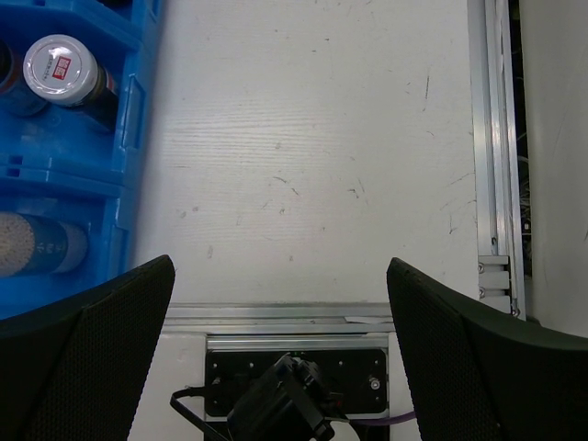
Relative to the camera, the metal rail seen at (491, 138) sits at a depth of 18 in.
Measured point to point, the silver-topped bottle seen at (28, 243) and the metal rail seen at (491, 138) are 20 in apart.
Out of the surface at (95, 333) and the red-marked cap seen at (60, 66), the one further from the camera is the red-marked cap seen at (60, 66).
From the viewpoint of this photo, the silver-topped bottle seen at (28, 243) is 12 in away.
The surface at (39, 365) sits 3 in from the camera.
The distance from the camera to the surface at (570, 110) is 16 in.
